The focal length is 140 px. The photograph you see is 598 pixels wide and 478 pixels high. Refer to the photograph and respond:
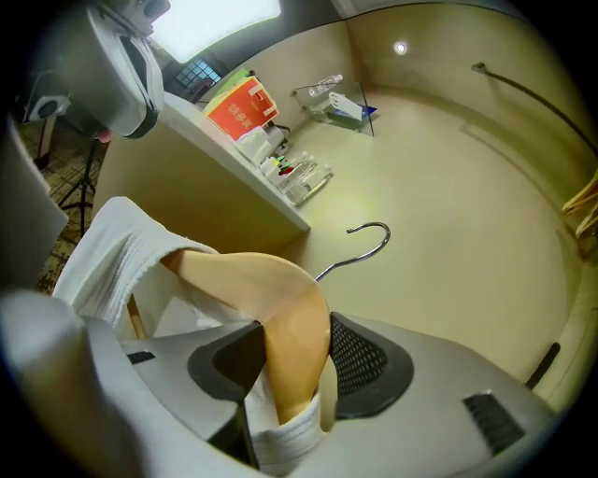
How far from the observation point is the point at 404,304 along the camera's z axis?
0.975ft

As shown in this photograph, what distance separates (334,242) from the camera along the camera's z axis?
1.494 feet

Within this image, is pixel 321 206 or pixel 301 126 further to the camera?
pixel 301 126

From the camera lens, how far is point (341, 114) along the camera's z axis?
55.8 centimetres

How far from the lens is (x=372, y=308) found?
33.4cm

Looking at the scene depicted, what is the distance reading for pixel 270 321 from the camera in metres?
0.088

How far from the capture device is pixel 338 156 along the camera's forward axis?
1.897 ft

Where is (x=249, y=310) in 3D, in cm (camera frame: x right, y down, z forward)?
(-3.6, 5.0, 9.2)

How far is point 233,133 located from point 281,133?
26.4 cm

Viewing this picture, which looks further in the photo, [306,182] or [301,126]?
[301,126]

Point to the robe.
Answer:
[121, 252]

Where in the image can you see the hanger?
[271,299]

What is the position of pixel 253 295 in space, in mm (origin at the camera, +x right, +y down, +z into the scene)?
(-33, 38, 92)

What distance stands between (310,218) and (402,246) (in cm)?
32.7

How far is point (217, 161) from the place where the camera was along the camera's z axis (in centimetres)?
22.9

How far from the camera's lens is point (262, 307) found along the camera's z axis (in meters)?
0.091

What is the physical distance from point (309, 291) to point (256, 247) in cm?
41.6

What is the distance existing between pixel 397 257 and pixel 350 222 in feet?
0.592

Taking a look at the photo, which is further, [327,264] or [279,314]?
[327,264]

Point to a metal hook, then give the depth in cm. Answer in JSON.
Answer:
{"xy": [371, 252], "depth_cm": 38.5}
